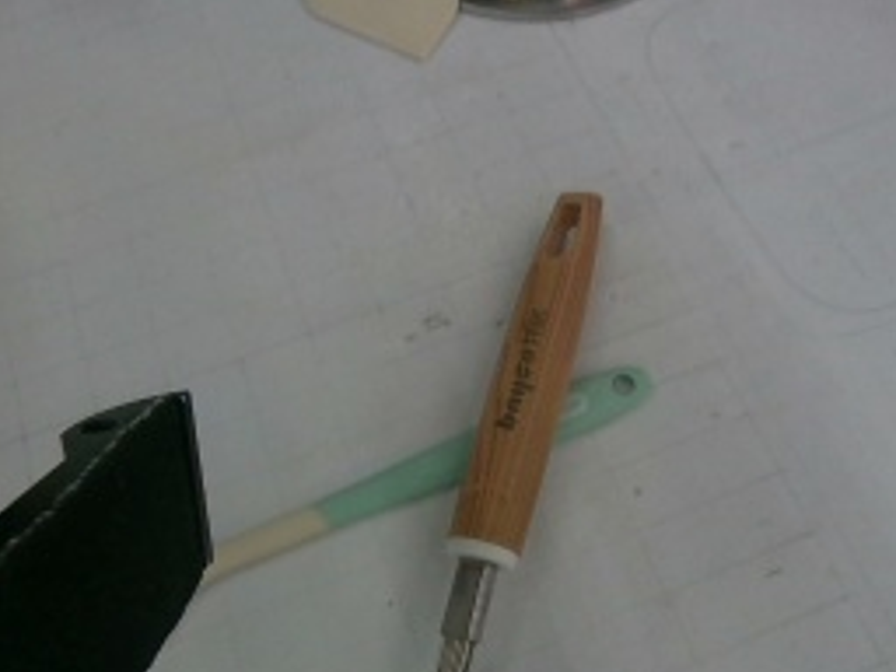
Query: For grasp planning: is the width of the wooden handle at pixel x=537, y=362 less than 2 in?
Result: yes
Query: With the gripper camera fixed, should the teal handle at pixel x=610, y=393 be shifted right or left to centre it horizontally?
Result: left
Query: Could you work out how the wooden handle at pixel x=537, y=362 must move to reach the teal handle at pixel x=610, y=393, in terms of the camera's left/right, up/down and forward/back?
Result: 0.9 in right, 0.4 in down, 0.7 in forward
